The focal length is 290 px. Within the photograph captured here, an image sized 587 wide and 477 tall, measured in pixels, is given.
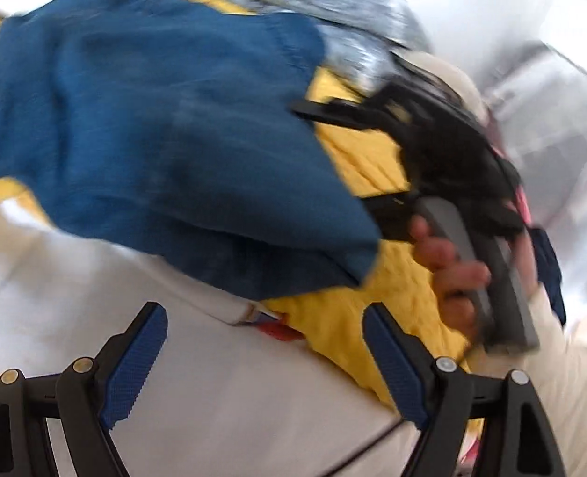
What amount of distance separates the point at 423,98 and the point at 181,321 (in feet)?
0.61

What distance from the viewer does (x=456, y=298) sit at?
0.16m

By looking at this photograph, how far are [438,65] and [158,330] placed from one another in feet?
2.57

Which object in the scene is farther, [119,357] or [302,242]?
[302,242]

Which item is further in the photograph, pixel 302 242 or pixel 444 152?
pixel 444 152

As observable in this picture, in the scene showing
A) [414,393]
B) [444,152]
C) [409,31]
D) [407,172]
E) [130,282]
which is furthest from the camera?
[409,31]

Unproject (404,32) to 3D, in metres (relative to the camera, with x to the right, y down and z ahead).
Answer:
(0.238, -0.411, 0.438)

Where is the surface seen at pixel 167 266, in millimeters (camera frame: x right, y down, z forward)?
(-66, 15, 140)

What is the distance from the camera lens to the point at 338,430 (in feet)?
0.51

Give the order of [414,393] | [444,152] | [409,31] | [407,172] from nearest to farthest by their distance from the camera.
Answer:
[414,393]
[444,152]
[407,172]
[409,31]

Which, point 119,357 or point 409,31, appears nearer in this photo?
point 119,357

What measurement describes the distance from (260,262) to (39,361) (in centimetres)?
12.0

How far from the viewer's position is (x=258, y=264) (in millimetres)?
140

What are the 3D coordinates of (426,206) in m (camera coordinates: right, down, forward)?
(0.086, -0.020, 0.171)

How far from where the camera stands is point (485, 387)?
0.06 metres

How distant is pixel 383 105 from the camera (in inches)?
6.19

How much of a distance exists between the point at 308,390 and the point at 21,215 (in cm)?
19.6

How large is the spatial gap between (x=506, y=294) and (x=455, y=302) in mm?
35

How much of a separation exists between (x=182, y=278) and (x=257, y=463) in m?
0.11

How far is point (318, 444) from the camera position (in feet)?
0.47

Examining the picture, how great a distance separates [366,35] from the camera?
44.0 cm

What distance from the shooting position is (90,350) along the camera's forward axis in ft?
0.33

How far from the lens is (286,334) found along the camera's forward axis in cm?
16.5
